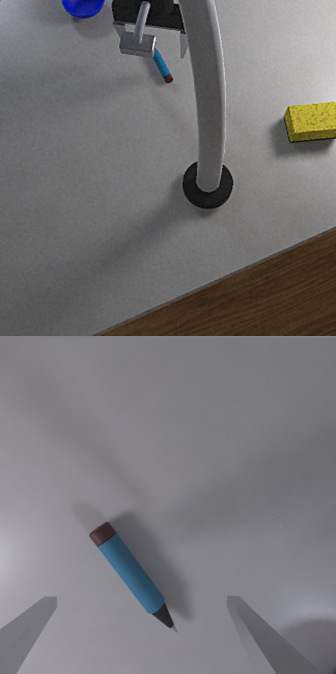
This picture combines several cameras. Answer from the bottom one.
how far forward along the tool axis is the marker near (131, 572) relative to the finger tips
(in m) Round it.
0.03m
